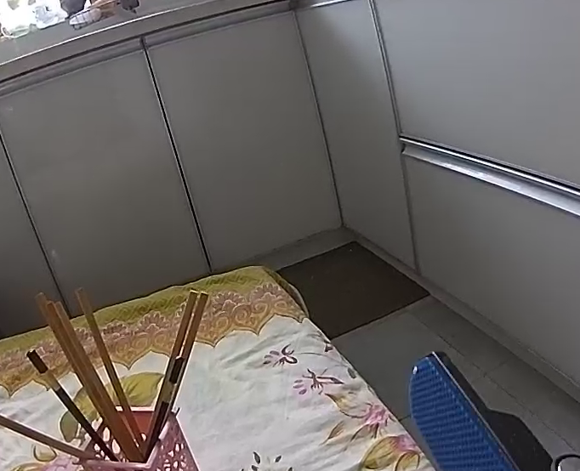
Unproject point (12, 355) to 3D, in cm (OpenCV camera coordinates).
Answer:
(-43.2, 19.7, 73.2)

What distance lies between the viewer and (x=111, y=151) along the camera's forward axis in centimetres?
121.7

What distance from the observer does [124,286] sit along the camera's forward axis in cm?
133.9

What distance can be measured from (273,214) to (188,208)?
0.786ft

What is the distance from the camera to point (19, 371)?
2.259ft

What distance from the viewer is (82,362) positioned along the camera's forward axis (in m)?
0.44

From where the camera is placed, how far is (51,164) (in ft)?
3.84

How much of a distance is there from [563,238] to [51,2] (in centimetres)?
171.2

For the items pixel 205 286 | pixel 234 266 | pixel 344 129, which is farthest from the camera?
pixel 234 266

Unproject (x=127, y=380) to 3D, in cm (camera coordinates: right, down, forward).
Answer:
(-20.9, 19.4, 65.1)

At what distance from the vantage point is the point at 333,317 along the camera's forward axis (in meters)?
1.26

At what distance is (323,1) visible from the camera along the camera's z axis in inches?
44.16

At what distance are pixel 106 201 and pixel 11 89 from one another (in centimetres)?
36.8

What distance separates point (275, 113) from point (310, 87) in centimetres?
12.1

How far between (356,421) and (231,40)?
1.02 metres

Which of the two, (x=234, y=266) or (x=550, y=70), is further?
(x=234, y=266)

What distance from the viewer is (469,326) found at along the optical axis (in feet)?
3.65

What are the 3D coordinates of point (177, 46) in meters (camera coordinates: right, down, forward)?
(-0.265, -0.462, 1.201)

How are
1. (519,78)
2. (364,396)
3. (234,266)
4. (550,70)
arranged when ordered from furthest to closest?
1. (234,266)
2. (519,78)
3. (550,70)
4. (364,396)

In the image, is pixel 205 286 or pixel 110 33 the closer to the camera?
pixel 205 286

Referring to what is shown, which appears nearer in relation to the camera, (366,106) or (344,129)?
(366,106)

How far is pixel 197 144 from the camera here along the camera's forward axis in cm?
129.5

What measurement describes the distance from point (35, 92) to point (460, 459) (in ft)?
4.10
